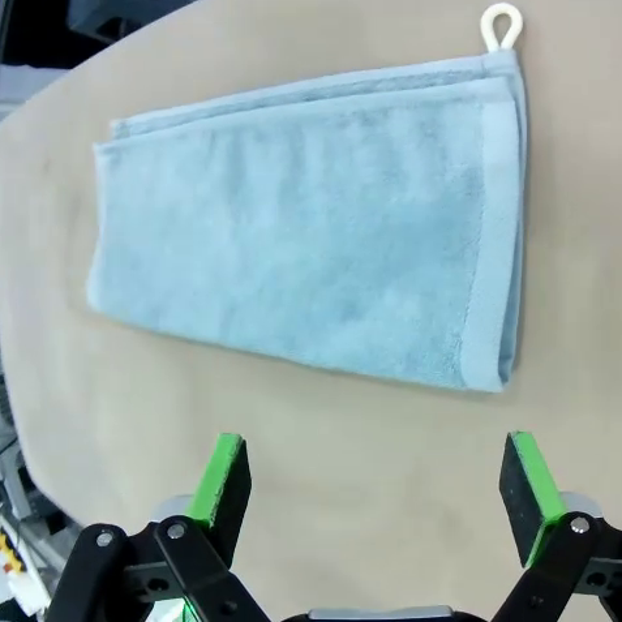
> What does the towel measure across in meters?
About 0.179 metres
